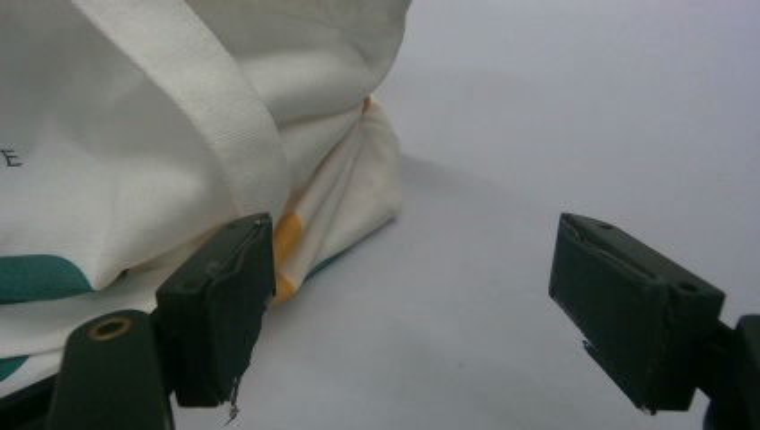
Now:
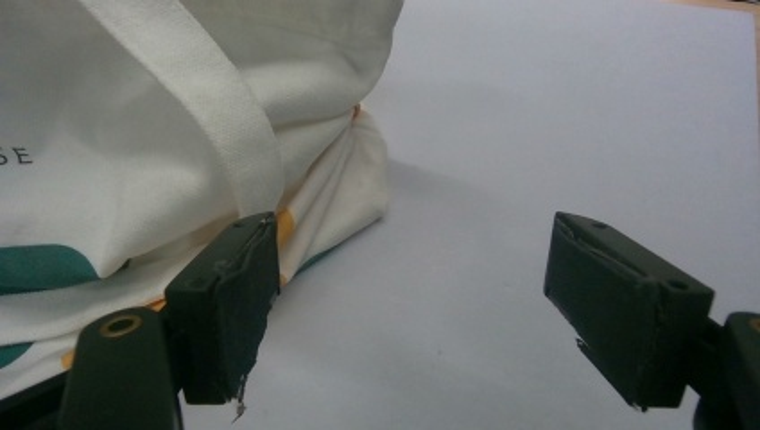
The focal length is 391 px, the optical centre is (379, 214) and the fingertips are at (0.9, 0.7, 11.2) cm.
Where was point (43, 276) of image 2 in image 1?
[35, 288]
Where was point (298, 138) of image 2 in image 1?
[304, 136]
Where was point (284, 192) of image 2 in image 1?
[290, 194]
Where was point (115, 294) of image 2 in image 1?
[113, 306]
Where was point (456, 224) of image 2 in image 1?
[472, 225]
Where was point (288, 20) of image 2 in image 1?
[291, 6]
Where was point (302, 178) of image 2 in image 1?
[309, 178]
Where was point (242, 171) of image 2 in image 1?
[243, 175]
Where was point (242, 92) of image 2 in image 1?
[242, 86]
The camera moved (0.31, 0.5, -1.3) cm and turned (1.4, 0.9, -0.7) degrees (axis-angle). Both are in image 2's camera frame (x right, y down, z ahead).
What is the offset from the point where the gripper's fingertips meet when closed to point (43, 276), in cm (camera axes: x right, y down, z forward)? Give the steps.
Match in image 1: (35, 288)
Lens distortion: small
Without the rotation = (35, 288) rotated by (-1.4, -0.9, 0.7) degrees = (21, 295)
Disparity in x = 21 - 43 = -22 px
Pixels from centre = 21 - 379 = -358 px
Depth = (focal length * move right - pixels from centre * move ahead) / disparity = (391 * 0.31 - (-358) * (-1.3)) / (-22) = (121.21 - 465.4) / (-22) = -344.19 / (-22) = 15.6 cm
Right of the camera = (x - centre x) * depth / focal length = (43 - 379) * 15.6 / 391 = -13.4 cm
Down from the camera = (y - centre y) * depth / focal length = (276 - 214) * 15.6 / 391 = 2.5 cm
Offset = (right, down, depth) - fingertips = (-13.4, 2.5, 15.6) - (0.9, 0.7, 11.2) = (-14.3, 1.8, 4.4) cm
Between the fingers? no
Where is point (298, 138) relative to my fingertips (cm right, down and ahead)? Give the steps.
Match in image 1: (304, 136)
Lens distortion: small
Without the rotation = (304, 136) rotated by (-1.4, -0.9, 0.7) degrees = (299, 145)
Disparity in y = 145 - 138 = 7 px, too small to triangulate
Depth: about 16.0 cm
Right of the camera = (x - centre x) * depth / focal length = (298 - 379) * 16.0 / 391 = -3.3 cm
Down from the camera = (y - centre y) * depth / focal length = (138 - 214) * 16.0 / 391 = -3.1 cm
Offset = (right, down, depth) - fingertips = (-3.3, -3.1, 16.0) - (0.9, 0.7, 11.2) = (-4.2, -3.8, 4.8) cm
Between the fingers? no
